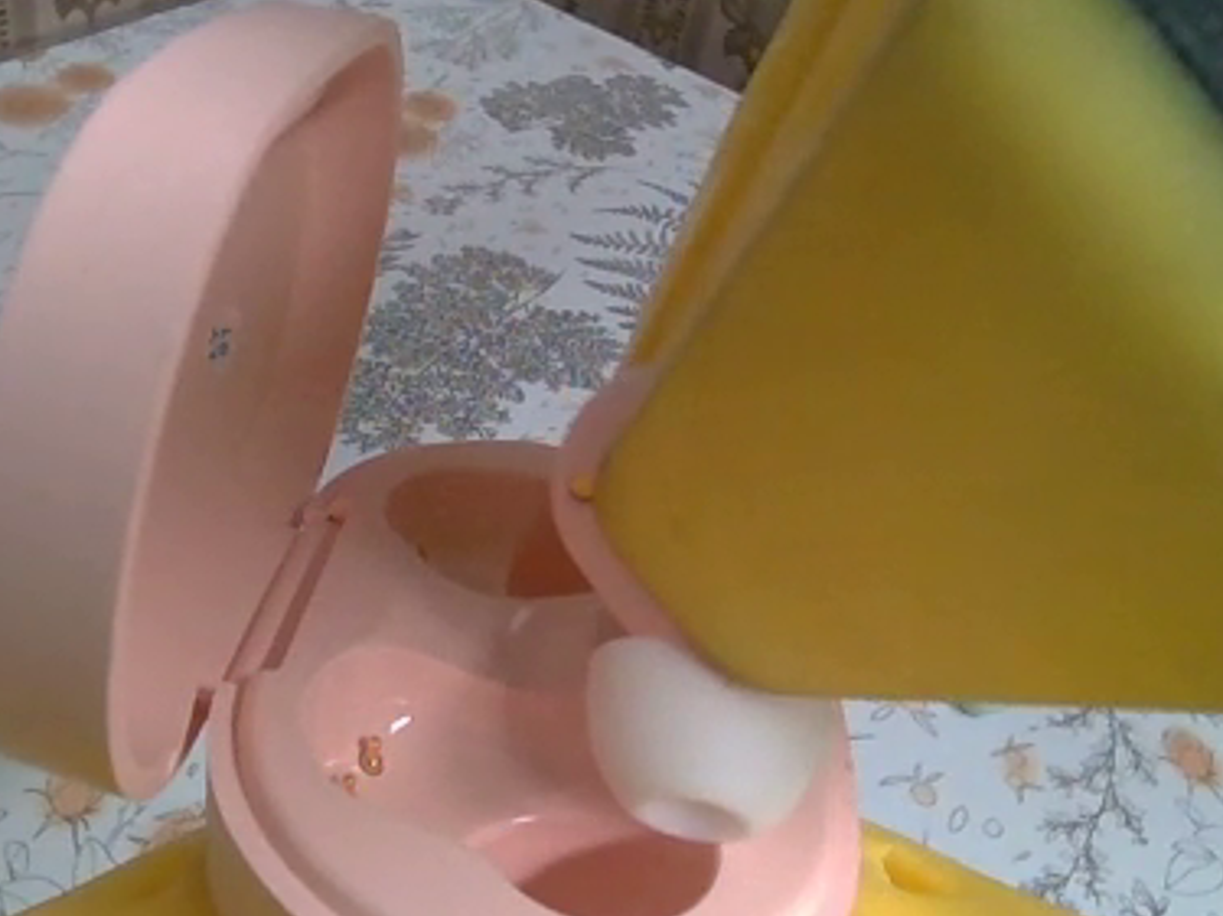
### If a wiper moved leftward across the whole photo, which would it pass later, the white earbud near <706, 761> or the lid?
The lid.

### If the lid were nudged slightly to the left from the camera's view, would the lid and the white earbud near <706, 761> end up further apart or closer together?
Further apart.

